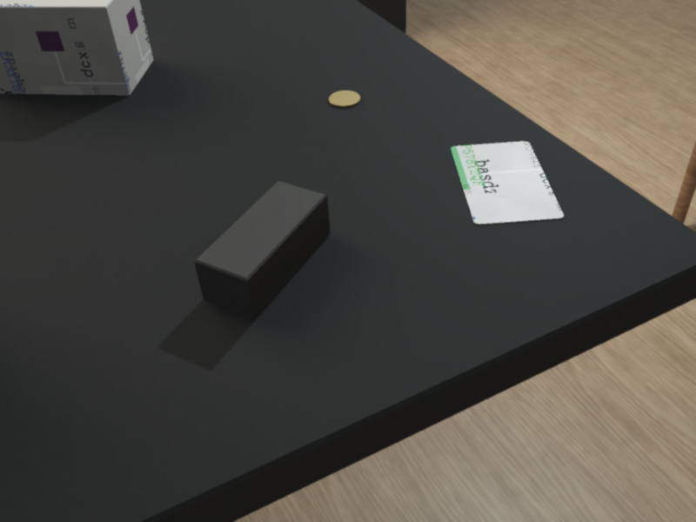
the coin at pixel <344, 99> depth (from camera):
0.548 meters
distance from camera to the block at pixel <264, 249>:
0.376 meters
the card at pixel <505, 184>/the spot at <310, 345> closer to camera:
the spot at <310, 345>
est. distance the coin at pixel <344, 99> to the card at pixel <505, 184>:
0.153 meters
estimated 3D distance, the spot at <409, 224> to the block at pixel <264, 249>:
0.100 meters
